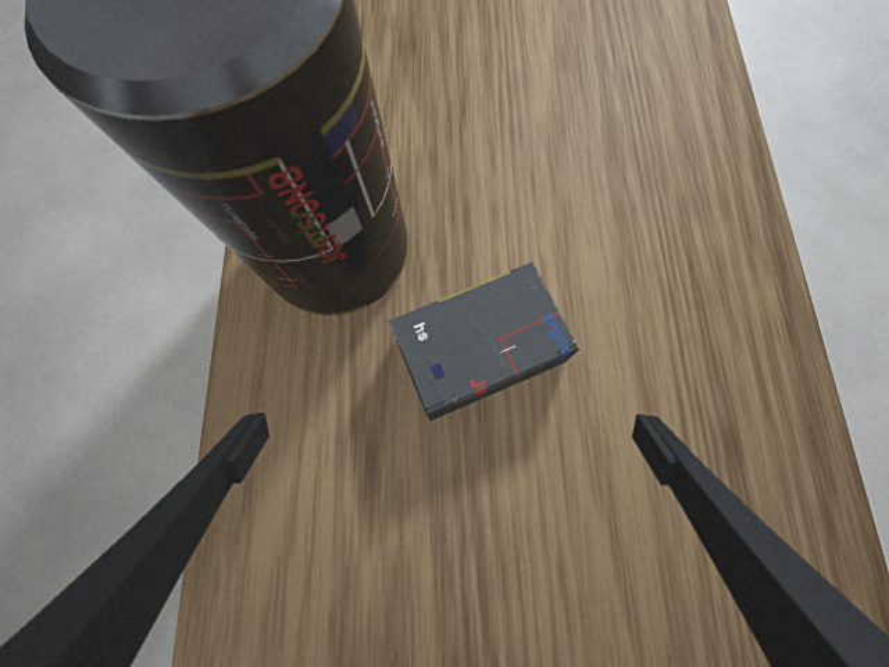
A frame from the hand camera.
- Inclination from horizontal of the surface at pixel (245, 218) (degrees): 90°
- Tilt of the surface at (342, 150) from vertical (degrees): 0°
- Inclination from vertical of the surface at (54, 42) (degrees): 89°
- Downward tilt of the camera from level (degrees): 73°
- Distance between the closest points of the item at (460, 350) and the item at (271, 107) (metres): 0.018 m
